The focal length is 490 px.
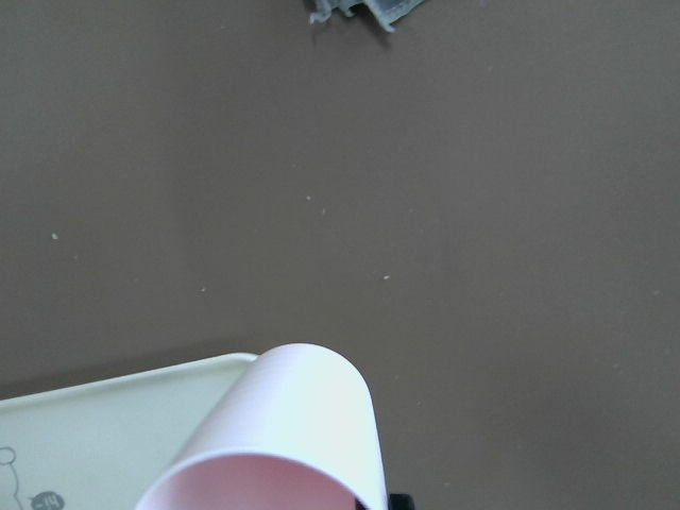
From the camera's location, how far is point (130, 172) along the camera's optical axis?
29.7cm

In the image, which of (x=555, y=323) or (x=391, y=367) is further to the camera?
(x=391, y=367)

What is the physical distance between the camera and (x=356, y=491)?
138 mm

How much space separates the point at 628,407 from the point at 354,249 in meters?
0.163

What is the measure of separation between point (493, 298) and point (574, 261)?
1.72 inches

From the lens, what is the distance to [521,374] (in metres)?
0.260

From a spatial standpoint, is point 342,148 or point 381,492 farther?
point 342,148

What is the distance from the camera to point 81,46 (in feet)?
0.969

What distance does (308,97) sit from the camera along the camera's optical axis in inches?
10.59

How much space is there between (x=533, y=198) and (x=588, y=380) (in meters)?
0.099

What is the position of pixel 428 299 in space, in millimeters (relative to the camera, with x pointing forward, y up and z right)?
(267, -25, 47)

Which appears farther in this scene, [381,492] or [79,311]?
[79,311]

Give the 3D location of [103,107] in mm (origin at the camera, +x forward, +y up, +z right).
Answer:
(296, 88, -144)

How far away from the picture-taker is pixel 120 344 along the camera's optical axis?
311 millimetres

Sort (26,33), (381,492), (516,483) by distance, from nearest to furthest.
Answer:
(381,492), (516,483), (26,33)

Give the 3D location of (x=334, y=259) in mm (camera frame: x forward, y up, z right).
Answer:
(276, -4, -4)

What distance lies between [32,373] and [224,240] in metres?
0.169

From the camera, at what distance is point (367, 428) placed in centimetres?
17.5

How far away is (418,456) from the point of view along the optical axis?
0.277 metres

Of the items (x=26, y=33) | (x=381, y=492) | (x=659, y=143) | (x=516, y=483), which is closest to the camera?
(x=381, y=492)

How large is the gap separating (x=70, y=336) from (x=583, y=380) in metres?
0.308

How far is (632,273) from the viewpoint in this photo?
9.60 inches

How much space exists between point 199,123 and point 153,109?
30 millimetres
